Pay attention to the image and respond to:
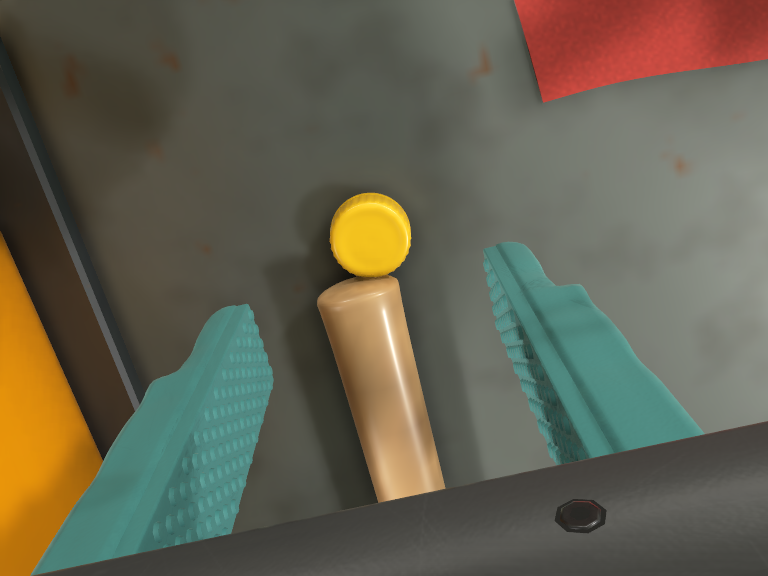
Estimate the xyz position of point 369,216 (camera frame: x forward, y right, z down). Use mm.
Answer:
(259, -5, -27)

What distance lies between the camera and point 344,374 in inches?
10.74

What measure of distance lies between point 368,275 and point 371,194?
0.031 m

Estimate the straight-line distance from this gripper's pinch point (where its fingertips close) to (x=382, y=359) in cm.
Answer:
8.3

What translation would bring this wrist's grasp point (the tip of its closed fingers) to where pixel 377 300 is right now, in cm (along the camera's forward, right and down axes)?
(7.3, 0.0, -0.3)

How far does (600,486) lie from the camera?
6.9cm

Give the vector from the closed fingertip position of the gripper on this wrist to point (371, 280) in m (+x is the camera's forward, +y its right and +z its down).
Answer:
(0.082, -0.002, -0.010)

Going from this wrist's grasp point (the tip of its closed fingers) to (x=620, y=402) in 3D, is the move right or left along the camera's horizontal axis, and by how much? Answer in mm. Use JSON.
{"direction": "right", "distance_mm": 36}

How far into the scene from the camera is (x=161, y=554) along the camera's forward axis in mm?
75

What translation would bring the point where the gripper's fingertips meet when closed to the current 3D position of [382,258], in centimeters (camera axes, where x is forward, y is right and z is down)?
(7.9, 0.2, -1.9)

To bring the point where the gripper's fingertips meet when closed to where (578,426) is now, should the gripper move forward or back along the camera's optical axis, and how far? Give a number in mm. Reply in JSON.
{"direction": "back", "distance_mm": 88}

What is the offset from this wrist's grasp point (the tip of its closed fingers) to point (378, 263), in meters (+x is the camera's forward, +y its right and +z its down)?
(0.080, 0.000, -0.017)

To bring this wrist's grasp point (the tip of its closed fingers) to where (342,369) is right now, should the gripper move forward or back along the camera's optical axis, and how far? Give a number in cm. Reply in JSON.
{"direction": "forward", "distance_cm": 8.7}

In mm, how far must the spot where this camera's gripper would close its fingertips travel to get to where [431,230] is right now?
96

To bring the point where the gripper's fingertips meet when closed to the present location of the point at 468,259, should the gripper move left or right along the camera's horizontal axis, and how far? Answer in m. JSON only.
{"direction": "right", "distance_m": 0.036}

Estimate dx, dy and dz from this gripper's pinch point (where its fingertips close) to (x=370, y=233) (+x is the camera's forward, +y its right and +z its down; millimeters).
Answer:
(76, -3, -28)

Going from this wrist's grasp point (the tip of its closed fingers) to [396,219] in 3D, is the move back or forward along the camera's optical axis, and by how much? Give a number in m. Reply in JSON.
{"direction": "forward", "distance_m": 0.074}

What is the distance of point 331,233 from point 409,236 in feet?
0.097

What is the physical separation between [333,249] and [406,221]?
30 millimetres

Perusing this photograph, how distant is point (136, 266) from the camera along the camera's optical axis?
27.8 cm
